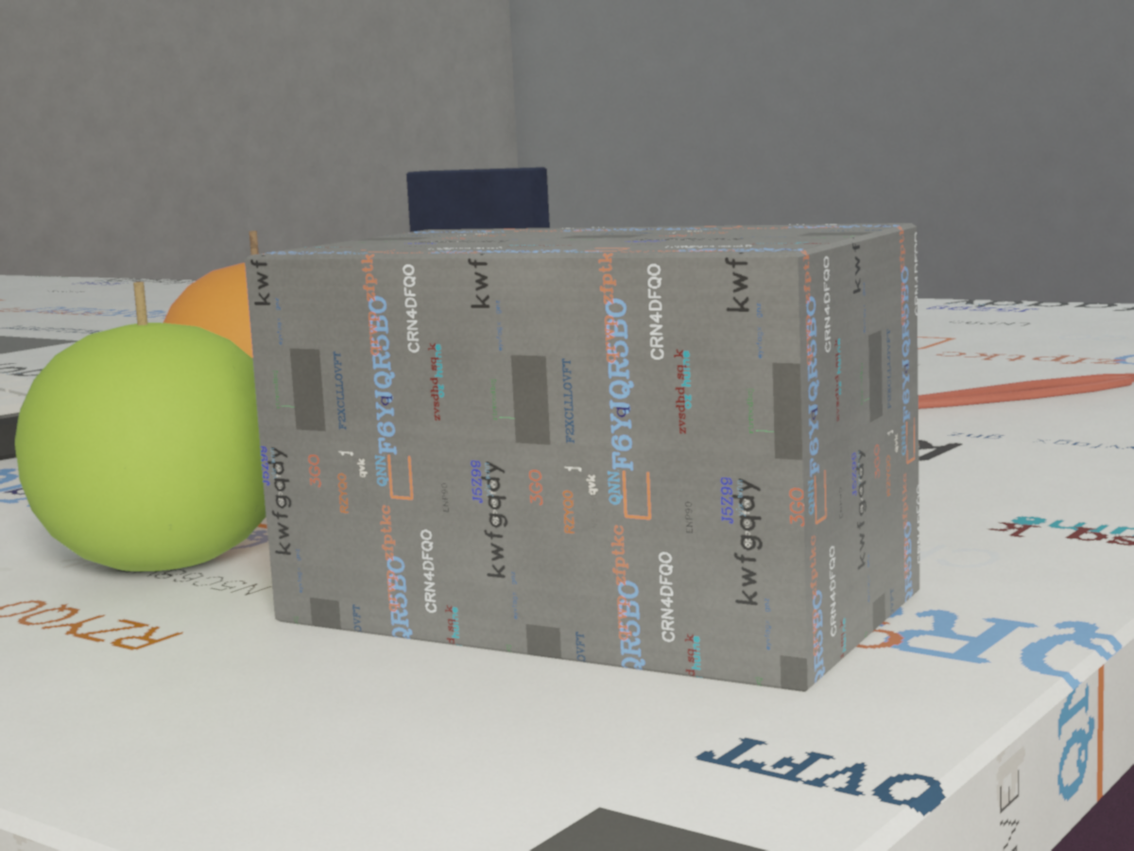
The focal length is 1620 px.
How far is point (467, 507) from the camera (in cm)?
31.4
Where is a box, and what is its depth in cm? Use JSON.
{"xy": [596, 441], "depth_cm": 29.8}
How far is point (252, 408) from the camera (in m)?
0.377
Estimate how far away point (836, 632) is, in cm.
29.8
